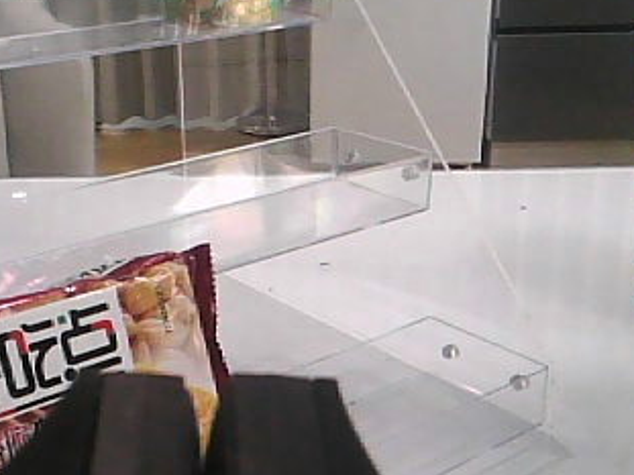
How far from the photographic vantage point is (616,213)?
0.840 meters

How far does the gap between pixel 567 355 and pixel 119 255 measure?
304 millimetres

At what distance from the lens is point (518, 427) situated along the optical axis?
0.525m

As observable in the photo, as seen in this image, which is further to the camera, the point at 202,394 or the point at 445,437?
the point at 445,437

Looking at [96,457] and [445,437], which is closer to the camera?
[96,457]

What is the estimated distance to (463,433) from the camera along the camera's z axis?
520 millimetres

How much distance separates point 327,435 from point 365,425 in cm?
43.1

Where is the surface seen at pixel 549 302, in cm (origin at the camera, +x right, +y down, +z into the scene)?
(15.0, 4.2, 67.4)

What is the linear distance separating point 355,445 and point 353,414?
17.27 inches

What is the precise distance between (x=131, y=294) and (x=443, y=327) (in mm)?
298

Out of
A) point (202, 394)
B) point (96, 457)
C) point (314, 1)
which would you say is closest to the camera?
point (96, 457)

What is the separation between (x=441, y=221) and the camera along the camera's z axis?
0.825 meters

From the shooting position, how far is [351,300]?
2.223 ft

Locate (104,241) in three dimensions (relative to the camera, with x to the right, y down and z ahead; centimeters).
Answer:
(-8.8, 0.2, 41.0)

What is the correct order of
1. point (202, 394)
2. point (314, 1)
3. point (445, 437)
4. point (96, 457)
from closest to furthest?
1. point (96, 457)
2. point (202, 394)
3. point (445, 437)
4. point (314, 1)

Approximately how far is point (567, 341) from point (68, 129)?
1175mm

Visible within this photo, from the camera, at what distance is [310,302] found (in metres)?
0.674

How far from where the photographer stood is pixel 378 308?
664 mm

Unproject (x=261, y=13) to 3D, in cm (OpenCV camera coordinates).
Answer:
(-2.9, -12.0, 53.1)

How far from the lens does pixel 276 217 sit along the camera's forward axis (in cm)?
47.5

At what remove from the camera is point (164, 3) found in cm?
49.1

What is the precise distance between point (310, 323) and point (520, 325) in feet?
0.425
